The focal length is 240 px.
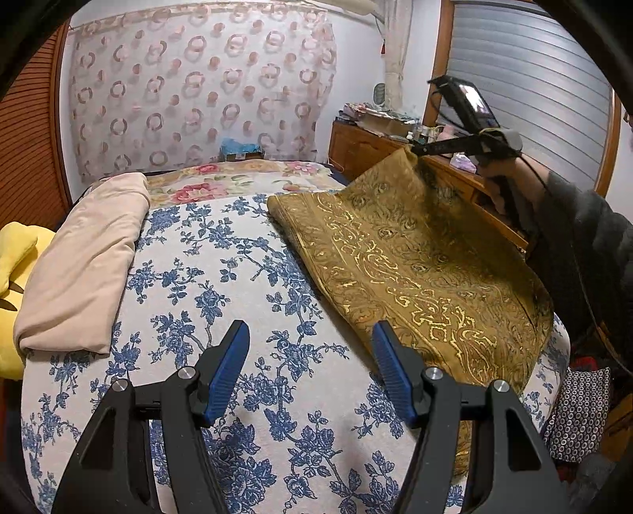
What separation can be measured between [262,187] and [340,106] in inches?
54.50

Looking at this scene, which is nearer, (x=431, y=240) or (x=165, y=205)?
(x=431, y=240)

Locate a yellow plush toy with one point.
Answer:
(16, 269)

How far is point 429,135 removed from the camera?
1.420m

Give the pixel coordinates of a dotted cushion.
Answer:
[577,415]

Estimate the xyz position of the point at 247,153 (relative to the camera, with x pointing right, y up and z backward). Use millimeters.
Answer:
(-471, 849, -1659)

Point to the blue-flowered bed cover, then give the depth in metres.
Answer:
(221, 276), 0.217 metres

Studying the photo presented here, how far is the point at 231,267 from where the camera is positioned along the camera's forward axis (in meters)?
0.230

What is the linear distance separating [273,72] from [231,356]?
2.062m

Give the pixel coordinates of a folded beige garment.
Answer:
(83, 261)

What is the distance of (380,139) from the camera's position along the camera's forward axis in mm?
1510

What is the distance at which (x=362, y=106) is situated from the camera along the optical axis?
60.18 inches

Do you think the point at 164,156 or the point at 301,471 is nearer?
the point at 301,471

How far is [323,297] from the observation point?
218mm

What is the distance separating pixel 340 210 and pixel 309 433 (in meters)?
0.265

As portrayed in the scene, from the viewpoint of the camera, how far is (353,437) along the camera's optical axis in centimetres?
12.7

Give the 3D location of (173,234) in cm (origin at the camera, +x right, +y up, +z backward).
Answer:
(-16.3, 3.9, -25.7)

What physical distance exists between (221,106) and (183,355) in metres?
1.934

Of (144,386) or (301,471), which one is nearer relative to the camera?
(144,386)

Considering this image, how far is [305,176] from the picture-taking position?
124.2cm

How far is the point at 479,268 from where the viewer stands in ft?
0.792
